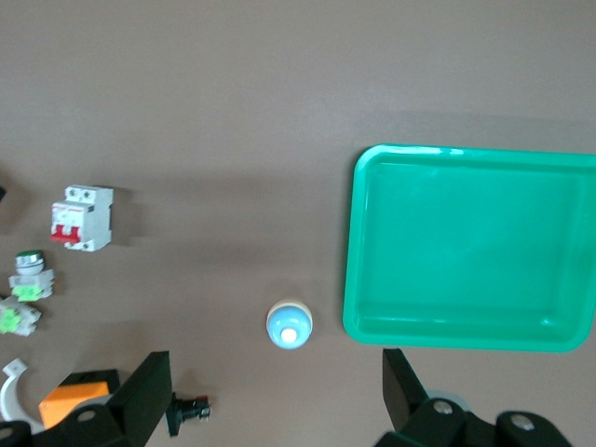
range to the point at column 167, row 234: 48.4 centimeters
depth of the point at column 355, row 146: 46.0 centimeters
the point at column 534, row 426 z-depth: 9.3 centimeters
depth separation the point at column 228, row 74 to the point at column 377, row 356: 7.7 centimeters
